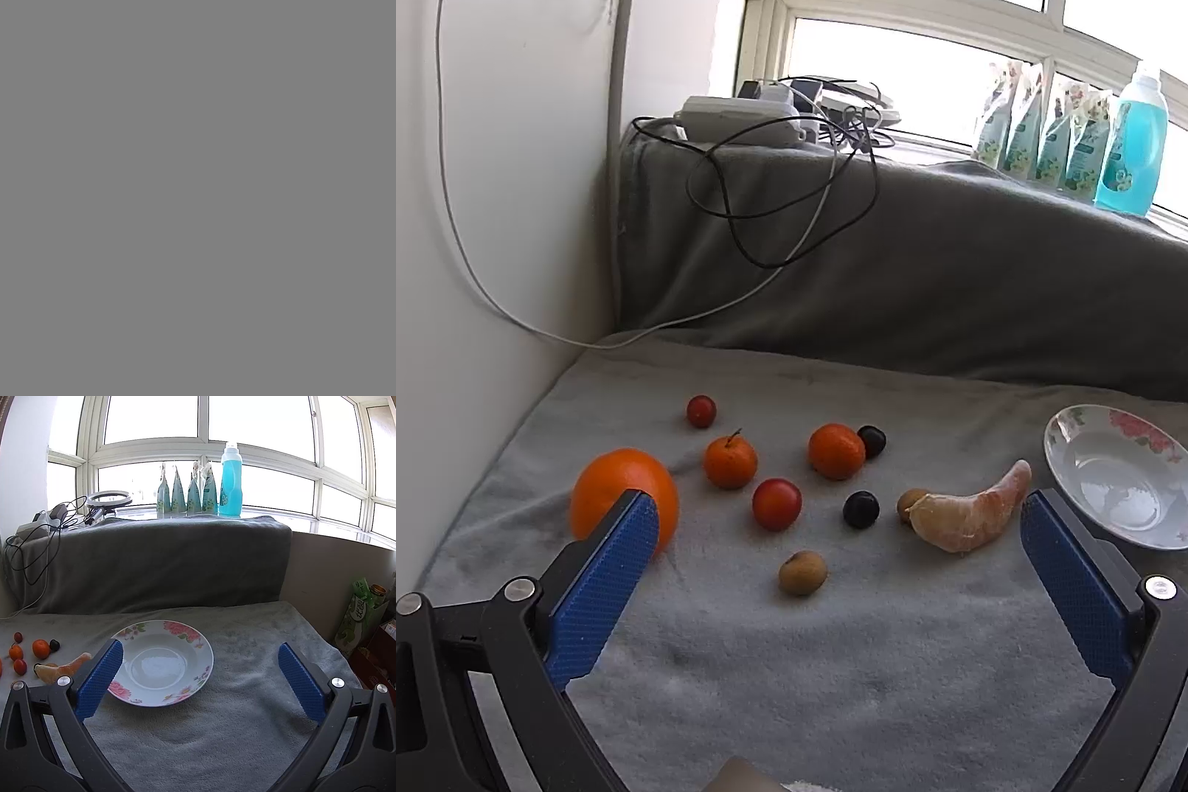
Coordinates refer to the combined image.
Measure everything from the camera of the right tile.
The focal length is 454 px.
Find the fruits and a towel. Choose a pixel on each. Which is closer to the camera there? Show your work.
Fruits: pixel (775, 502), depth ≈ 27.3 cm
Towel: pixel (923, 649), depth ≈ 21.0 cm
Comparison: 21.0 < 27.3
Answer: towel
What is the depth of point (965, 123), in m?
1.06
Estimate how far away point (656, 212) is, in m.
0.41
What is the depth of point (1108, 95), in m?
0.64
